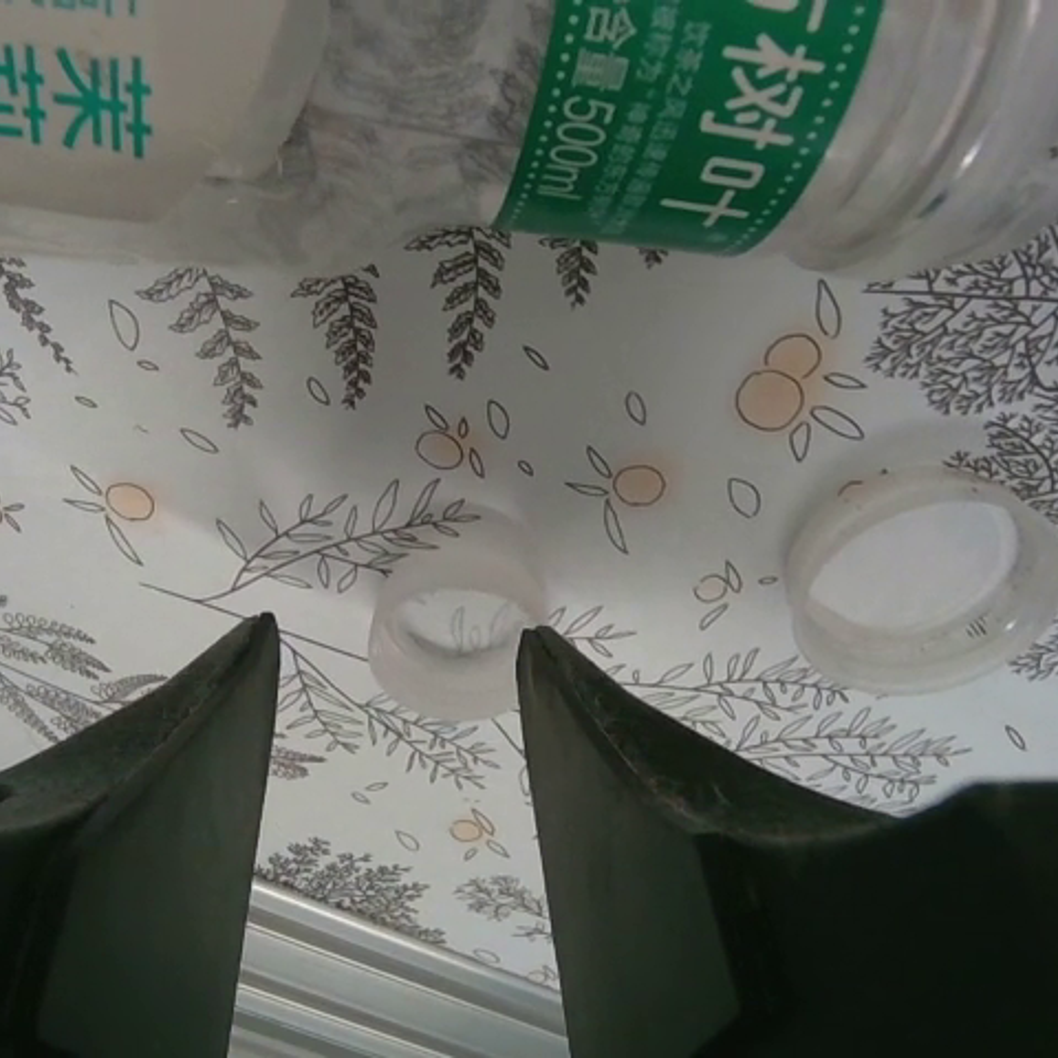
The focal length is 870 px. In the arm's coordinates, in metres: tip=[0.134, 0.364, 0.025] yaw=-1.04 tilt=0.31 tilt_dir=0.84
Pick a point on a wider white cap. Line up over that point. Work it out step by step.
Wider white cap: pixel (929, 583)
Going straight down, the gripper lands at: (403, 586)
Offset right in the image ≈ 0.088 m
Offset up in the image ≈ 0.012 m
Image right, in the arm's axes = (cos(yaw), sin(yaw)) = (cos(-1.04), sin(-1.04)) = (0.506, -0.862)
Image up, in the arm's axes = (-sin(yaw), cos(yaw)) = (0.862, 0.506)
Move = offset right · image right + offset up · image up = 0.088 · (0.506, -0.862) + 0.012 · (0.862, 0.506) = (0.055, -0.070) m
New position = tip + move = (0.134, 0.364) + (0.055, -0.070) = (0.189, 0.294) m
Length of the move = √(0.055² + (-0.070)²) = 0.089 m
Lined up already (within 0.02 m)? 0.089 ≥ 0.02, so no
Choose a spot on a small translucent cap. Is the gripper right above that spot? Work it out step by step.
Small translucent cap: pixel (457, 620)
Going straight down, the gripper lands at: (403, 586)
Offset right in the image ≈ 0.010 m
Offset up in the image ≈ -0.007 m
Image right, in the arm's axes = (cos(yaw), sin(yaw)) = (cos(-1.04), sin(-1.04)) = (0.506, -0.862)
Image up, in the arm's axes = (-sin(yaw), cos(yaw)) = (0.862, 0.506)
Move = offset right · image right + offset up · image up = 0.010 · (0.506, -0.862) + (-0.007) · (0.862, 0.506) = (-0.001, -0.012) m
New position = tip + move = (0.134, 0.364) + (-0.001, -0.012) = (0.133, 0.352) m
Length of the move = √((-0.001)² + (-0.012)²) = 0.012 m
Lined up (within 0.02 m)? 0.012 < 0.02, so yes
